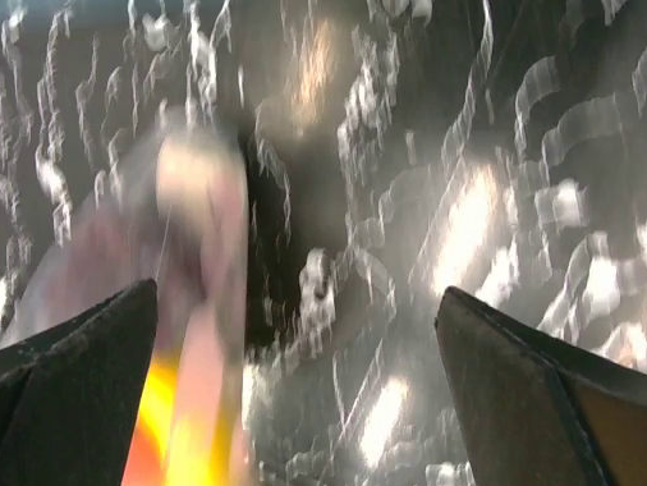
How far from the camera would you say the spot at <604, 168> is?
1. 245 mm 2. 532 mm

1

Does the spot at <335, 8> lie farther from the camera than the spot at <628, 481>?
1. No 2. Yes

2

Camera-to-spot at <171, 47> range?
1. 196 mm 2. 291 mm

2

Find the depth of the spot at <584, 127>.
1. 484 mm 2. 241 mm

2

Let me know whether the spot at <614, 398> is farther from the camera than 50 mm.
1. Yes 2. No

1

